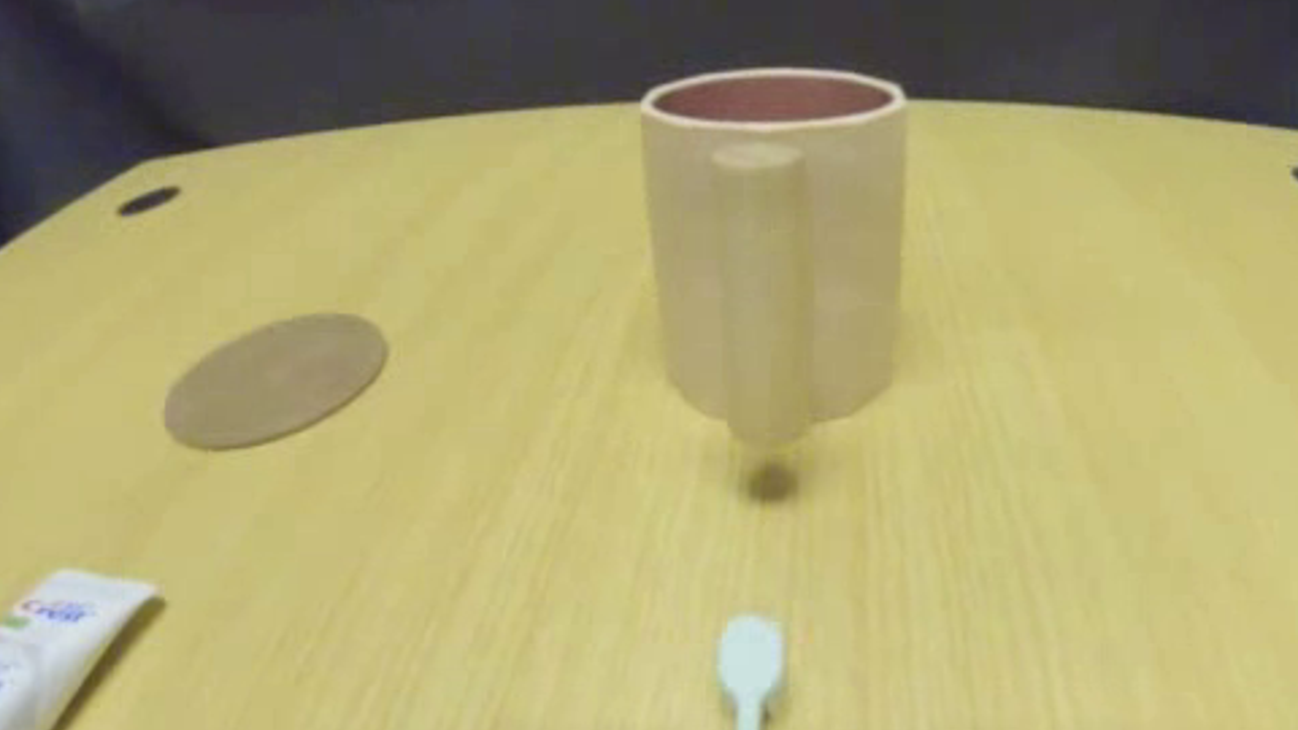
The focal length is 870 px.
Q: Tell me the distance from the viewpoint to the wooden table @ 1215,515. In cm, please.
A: 21.0 cm
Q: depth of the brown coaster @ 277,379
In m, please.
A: 0.284 m
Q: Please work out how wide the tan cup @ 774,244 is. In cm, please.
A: 6.9 cm
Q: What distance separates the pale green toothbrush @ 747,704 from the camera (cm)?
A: 16.1 cm
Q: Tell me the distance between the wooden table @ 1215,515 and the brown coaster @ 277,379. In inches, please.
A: 12.3 in
